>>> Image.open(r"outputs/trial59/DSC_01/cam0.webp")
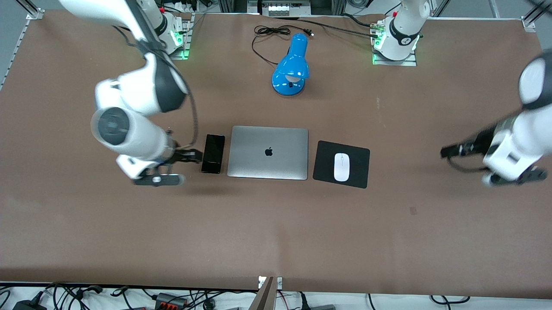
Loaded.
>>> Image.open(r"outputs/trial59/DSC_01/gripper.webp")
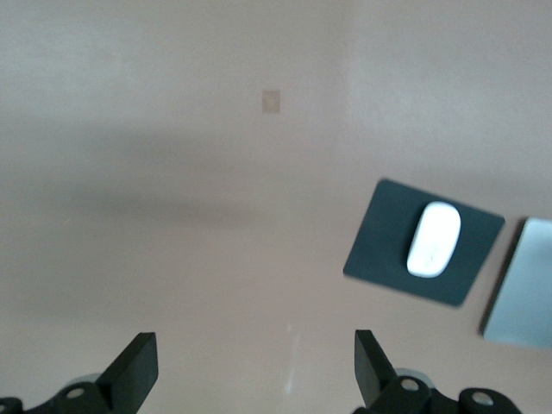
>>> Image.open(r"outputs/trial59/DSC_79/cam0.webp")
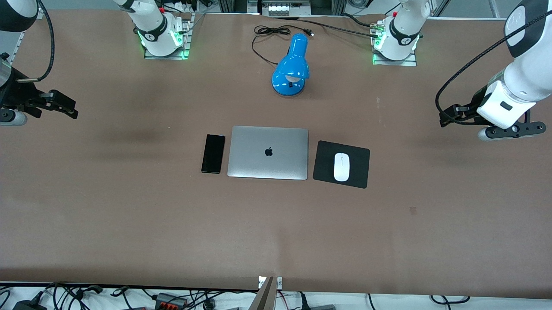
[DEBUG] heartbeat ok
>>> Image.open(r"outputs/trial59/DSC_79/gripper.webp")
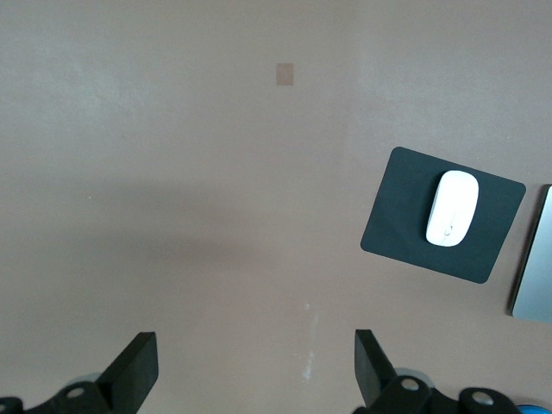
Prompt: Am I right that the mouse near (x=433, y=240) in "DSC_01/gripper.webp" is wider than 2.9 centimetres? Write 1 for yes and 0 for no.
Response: 1

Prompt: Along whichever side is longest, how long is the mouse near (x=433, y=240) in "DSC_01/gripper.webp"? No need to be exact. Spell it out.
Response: Twelve centimetres

